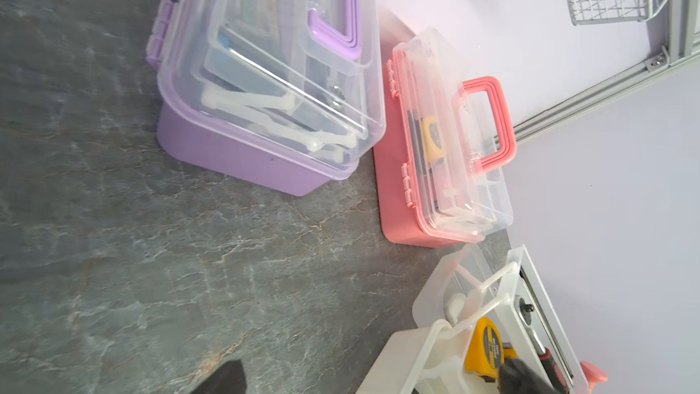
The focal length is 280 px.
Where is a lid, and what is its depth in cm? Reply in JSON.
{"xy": [458, 125], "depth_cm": 35.8}
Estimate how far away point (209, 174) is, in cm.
24.6
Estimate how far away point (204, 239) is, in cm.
22.9
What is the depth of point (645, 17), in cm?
26.2
